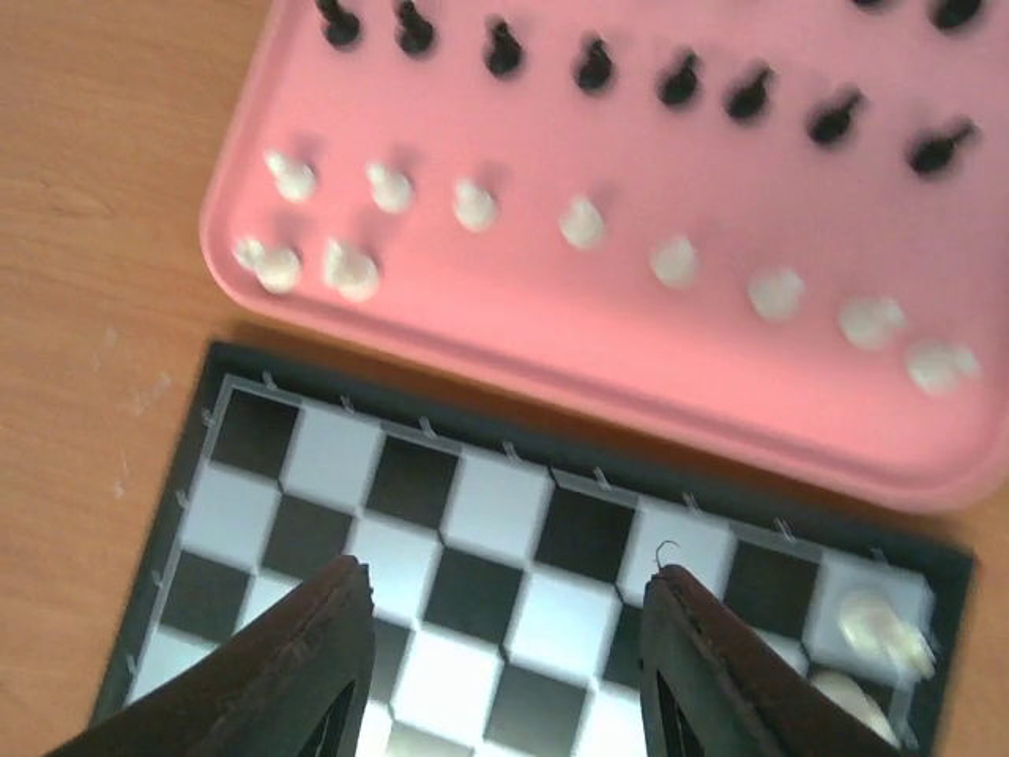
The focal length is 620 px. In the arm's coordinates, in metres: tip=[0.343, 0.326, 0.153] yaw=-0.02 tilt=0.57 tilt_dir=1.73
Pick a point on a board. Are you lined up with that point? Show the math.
Board: pixel (513, 543)
Spot straight below the gripper: (553, 512)
Gap right in the picture: about -0.014 m
Gap up in the picture: about -0.011 m
Picture right, in the arm's axes = (cos(yaw), sin(yaw)) = (cos(-0.02), sin(-0.02)) = (1.000, -0.020)
Picture up, in the arm's axes = (-sin(yaw), cos(yaw)) = (0.020, 1.000)
Move = gap right * picture right + gap up * picture up = -0.014 * (1.000, -0.020) + (-0.011) * (0.020, 1.000) = (-0.014, -0.011) m
Goal = tip + move = (0.343, 0.326) + (-0.014, -0.011) = (0.329, 0.315) m
Distance to move = sqrt((-0.014)^2 + (-0.011)^2) = 0.018 m
Lined up (within 0.02 m)? 0.018 < 0.02, so yes
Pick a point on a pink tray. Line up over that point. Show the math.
Pink tray: pixel (513, 308)
Spot straight below the gripper: (553, 512)
Gap right in the picture: about -0.017 m
Gap up in the picture: about 0.076 m
Picture right, in the arm's axes = (cos(yaw), sin(yaw)) = (cos(-0.02), sin(-0.02)) = (1.000, -0.020)
Picture up, in the arm's axes = (-sin(yaw), cos(yaw)) = (0.020, 1.000)
Move = gap right * picture right + gap up * picture up = -0.017 * (1.000, -0.020) + 0.076 * (0.020, 1.000) = (-0.015, 0.076) m
Goal = tip + move = (0.343, 0.326) + (-0.015, 0.076) = (0.328, 0.402) m
Distance to move = sqrt((-0.015)^2 + 0.076^2) = 0.077 m
Lined up to begin with (within 0.02 m)? 0.077 >= 0.02, so no
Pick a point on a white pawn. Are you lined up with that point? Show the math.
White pawn: pixel (292, 177)
Spot straight below the gripper: (553, 512)
Gap right in the picture: about -0.104 m
Gap up in the picture: about 0.128 m
Picture right, in the arm's axes = (cos(yaw), sin(yaw)) = (cos(-0.02), sin(-0.02)) = (1.000, -0.020)
Picture up, in the arm's axes = (-sin(yaw), cos(yaw)) = (0.020, 1.000)
Move = gap right * picture right + gap up * picture up = -0.104 * (1.000, -0.020) + 0.128 * (0.020, 1.000) = (-0.101, 0.130) m
Goal = tip + move = (0.343, 0.326) + (-0.101, 0.130) = (0.242, 0.456) m
Distance to move = sqrt((-0.101)^2 + 0.130^2) = 0.165 m
Lined up (within 0.02 m)? 0.165 >= 0.02, so no
